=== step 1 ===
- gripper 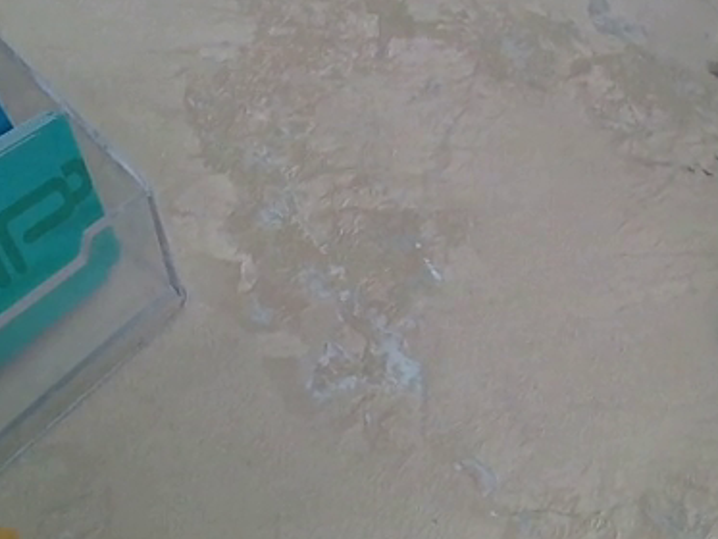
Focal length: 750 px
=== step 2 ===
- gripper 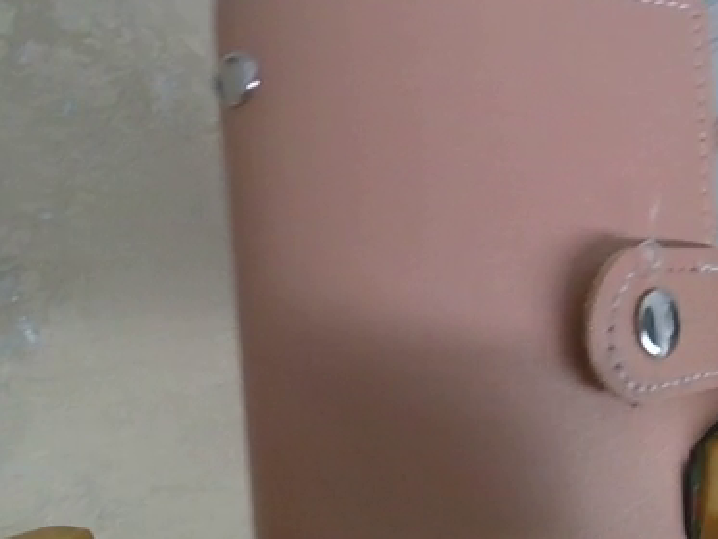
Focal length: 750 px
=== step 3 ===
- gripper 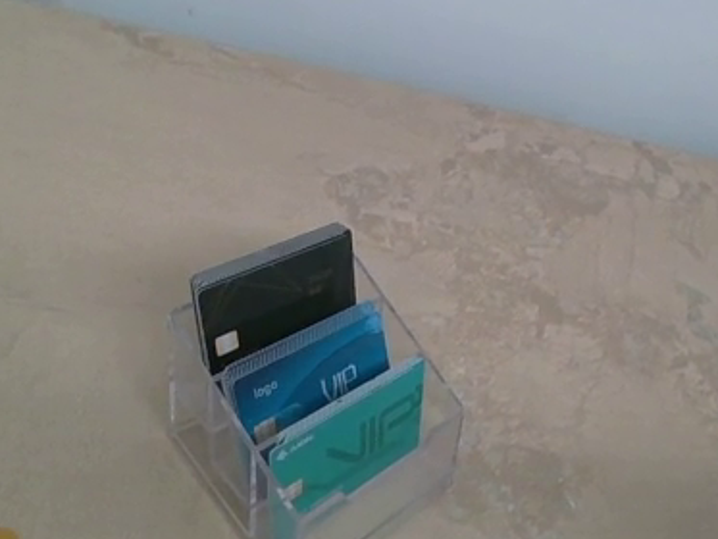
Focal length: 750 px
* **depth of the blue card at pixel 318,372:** 0.332 m
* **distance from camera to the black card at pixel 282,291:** 0.339 m
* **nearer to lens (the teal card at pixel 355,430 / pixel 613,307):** the teal card at pixel 355,430
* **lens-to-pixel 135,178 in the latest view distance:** 0.452 m
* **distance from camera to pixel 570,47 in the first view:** 0.382 m
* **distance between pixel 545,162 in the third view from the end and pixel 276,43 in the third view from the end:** 0.129 m
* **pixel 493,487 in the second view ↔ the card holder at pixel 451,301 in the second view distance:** 0.025 m
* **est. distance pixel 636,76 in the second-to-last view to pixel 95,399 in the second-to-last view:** 0.219 m
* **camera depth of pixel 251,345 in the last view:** 0.334 m
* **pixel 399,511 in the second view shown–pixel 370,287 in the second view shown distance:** 0.028 m
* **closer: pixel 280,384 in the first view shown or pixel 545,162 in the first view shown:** pixel 280,384 in the first view shown
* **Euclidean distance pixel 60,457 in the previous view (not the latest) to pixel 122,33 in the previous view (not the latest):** 0.197 m
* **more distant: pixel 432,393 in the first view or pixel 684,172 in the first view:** pixel 684,172 in the first view
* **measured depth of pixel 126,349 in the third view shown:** 0.370 m
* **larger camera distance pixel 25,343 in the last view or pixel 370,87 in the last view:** pixel 370,87 in the last view
